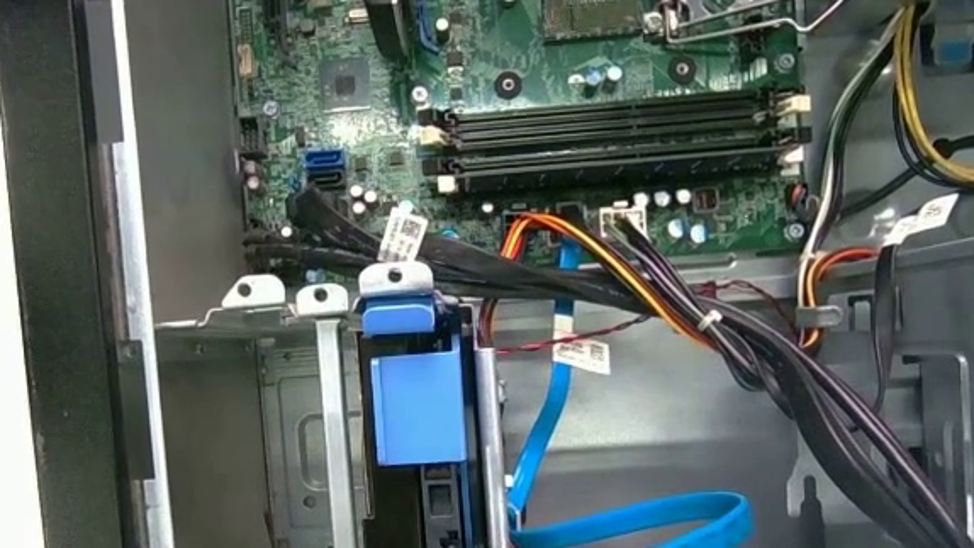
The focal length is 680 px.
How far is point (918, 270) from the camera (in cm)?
22.1
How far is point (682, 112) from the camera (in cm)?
28.7
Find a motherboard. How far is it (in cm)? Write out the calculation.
Pixel: (470, 92)
Opposite edges: (238, 106), (806, 106)
Size in pixels = 806 − 238 = 568 px
Actual size ≈ 24.1 cm
Distance = focal length × actual size / size in pixels = 680 × 24.1 / 568 = 28.9 cm
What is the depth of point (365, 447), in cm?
16.7
